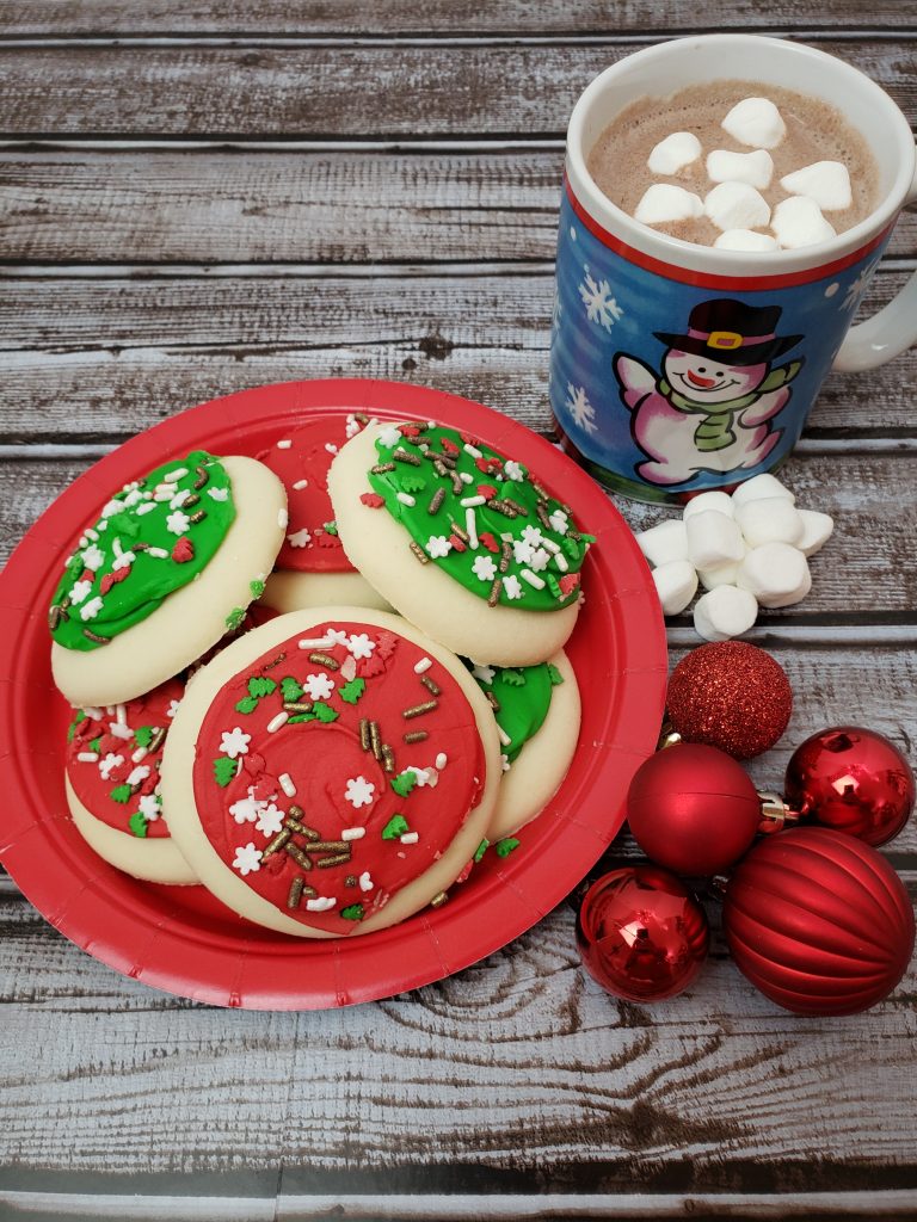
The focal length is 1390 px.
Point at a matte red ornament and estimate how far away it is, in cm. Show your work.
Position in the image: (694, 809)
Endpoints: (639, 769), (748, 847)
Span in the image = sqrt((748 - 639)**2 + (847 - 769)**2) = 134 px
Physical span ~ 3.4 cm
Distance = focal length * physical span / span in the image = 1390 * 3.4 / 134 = 35.3 cm
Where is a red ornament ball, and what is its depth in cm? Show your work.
Position in the image: (641, 933)
Endpoints: (607, 874), (675, 995)
Span in the image = sqrt((675 - 607)**2 + (995 - 874)**2) = 139 px
Physical span ~ 3.6 cm
Distance = focal length * physical span / span in the image = 1390 * 3.6 / 139 = 36.0 cm
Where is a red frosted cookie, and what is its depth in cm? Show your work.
Position in the image: (332, 771)
Endpoints: (188, 857), (478, 689)
Span in the image = sqrt((478 - 188)**2 + (857 - 689)**2) = 335 px
Physical span ~ 8.8 cm
Distance = focal length * physical span / span in the image = 1390 * 8.8 / 335 = 36.5 cm
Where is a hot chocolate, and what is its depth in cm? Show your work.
Position in the image: (736, 166)
Endpoints: (590, 154), (875, 179)
Span in the image = sqrt((875 - 590)**2 + (179 - 154)**2) = 286 px
Physical span ~ 8.2 cm
Distance = focal length * physical span / span in the image = 1390 * 8.2 / 286 = 39.9 cm
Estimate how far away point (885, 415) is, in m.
0.486
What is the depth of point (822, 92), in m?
0.403
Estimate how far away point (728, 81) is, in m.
0.411
